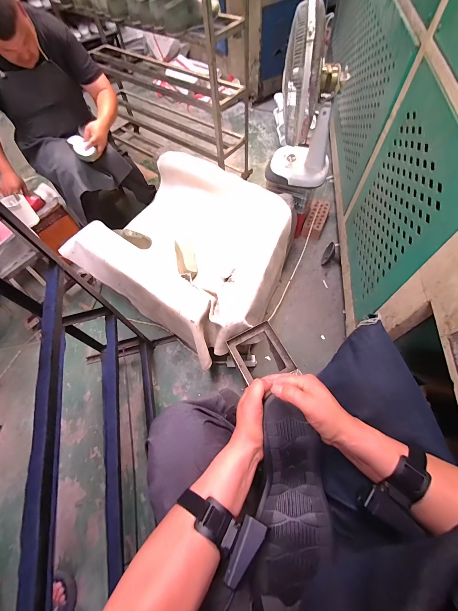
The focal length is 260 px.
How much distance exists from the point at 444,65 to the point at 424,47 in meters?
0.161

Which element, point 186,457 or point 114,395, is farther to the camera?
point 114,395

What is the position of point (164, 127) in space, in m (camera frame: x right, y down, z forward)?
(-0.489, -1.342, 1.933)

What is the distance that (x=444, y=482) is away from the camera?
0.323 metres

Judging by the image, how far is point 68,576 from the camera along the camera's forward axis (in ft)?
2.859

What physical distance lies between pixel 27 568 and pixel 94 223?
1.190m

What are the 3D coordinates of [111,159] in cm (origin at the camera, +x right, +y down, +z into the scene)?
(-56.5, -70.0, 123.2)

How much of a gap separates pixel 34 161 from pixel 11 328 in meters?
0.873

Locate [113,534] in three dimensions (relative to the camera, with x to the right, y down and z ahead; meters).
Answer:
(-0.291, 0.577, 0.647)

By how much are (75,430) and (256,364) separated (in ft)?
2.768

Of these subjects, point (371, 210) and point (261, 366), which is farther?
point (261, 366)

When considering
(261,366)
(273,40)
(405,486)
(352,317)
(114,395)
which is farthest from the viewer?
(273,40)

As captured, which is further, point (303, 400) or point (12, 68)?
point (12, 68)

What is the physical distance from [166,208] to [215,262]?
472 mm

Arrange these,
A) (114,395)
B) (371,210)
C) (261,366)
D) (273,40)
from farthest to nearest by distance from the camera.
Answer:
1. (273,40)
2. (261,366)
3. (371,210)
4. (114,395)

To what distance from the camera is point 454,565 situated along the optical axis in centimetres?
16.2

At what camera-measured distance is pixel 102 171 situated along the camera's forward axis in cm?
126.2

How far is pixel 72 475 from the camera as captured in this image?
3.376 feet

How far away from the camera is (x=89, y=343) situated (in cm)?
107.4

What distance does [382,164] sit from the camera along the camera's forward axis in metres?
0.933

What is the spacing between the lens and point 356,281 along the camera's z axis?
3.508ft

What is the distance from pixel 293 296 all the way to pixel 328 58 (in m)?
1.922

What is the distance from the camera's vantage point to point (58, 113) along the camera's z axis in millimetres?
1249
